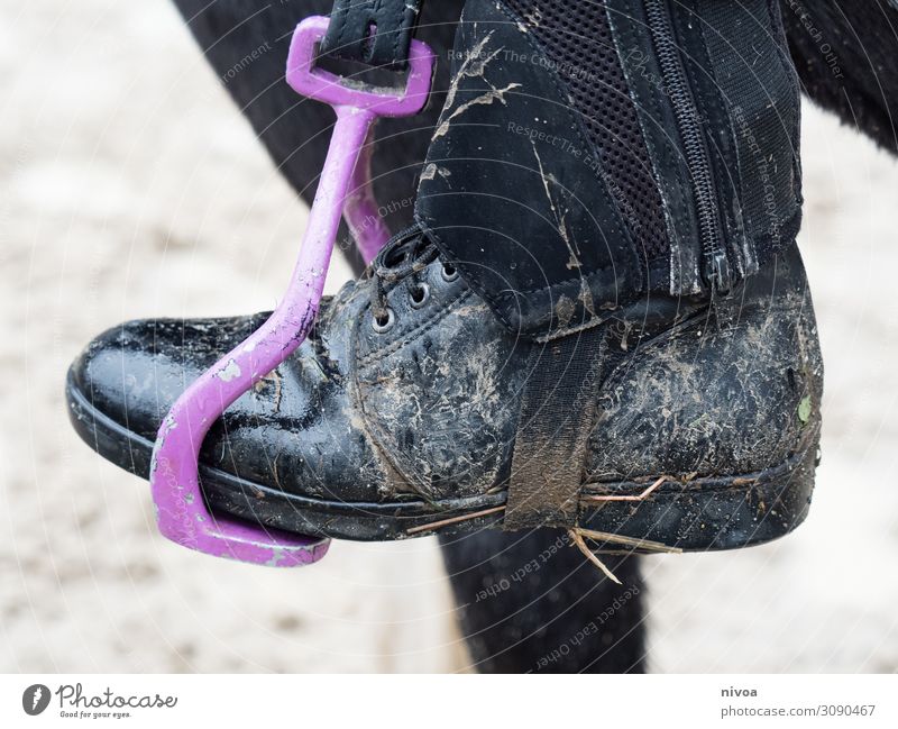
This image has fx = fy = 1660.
Determine whether the boot sole at x=381, y=522 or the purple stirrup at x=285, y=317 is larger by longest dimension. Answer: boot sole
How far does the black leather boot at x=466, y=397 extend at its longest in meters? Roughly is fine. Leave out the unit. Answer: 0.26
What's the spatial distance between the purple stirrup at x=285, y=317 and the boot sole at x=381, y=522 in meters? Roughly is fine. Leave out the unit. Answer: 0.08
